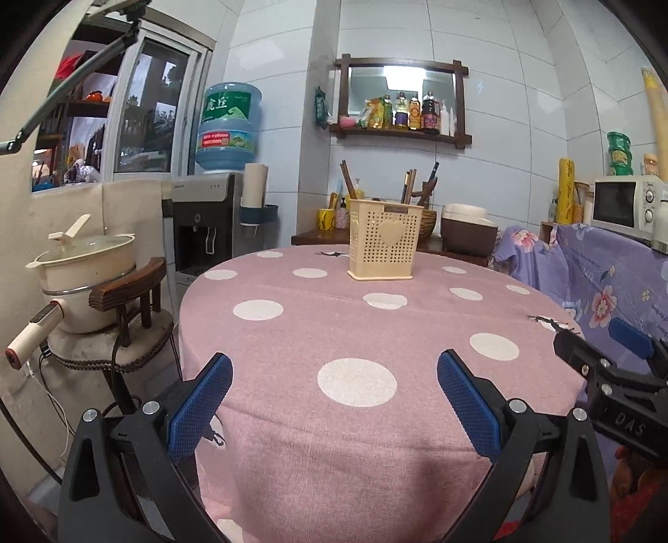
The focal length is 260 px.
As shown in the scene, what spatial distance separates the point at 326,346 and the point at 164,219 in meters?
0.995

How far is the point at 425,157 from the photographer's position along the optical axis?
1.197m

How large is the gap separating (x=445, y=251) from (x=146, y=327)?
3.169 feet

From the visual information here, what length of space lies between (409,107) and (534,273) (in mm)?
994

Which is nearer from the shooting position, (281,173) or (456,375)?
(456,375)

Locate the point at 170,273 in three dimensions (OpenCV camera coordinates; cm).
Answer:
(-71.8, -3.0, 96.2)

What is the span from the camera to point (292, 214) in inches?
41.94

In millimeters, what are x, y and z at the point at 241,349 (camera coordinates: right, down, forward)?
(-96, 72, 246)

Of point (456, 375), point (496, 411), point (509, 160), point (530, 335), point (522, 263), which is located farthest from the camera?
point (509, 160)

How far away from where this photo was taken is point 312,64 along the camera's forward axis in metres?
0.881

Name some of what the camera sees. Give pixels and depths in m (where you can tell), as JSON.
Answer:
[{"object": "caddy", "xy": [384, 238], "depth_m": 0.479}, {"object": "table", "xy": [375, 334], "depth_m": 0.297}, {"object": "pot", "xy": [84, 272]}]

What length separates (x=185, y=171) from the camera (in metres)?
0.964

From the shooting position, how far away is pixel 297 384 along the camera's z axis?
0.205 meters

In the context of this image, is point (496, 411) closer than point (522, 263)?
Yes

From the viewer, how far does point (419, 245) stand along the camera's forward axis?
98.0 cm

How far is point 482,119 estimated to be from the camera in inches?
40.55

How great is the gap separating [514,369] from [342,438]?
8.02 inches

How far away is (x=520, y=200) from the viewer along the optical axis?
1.103m
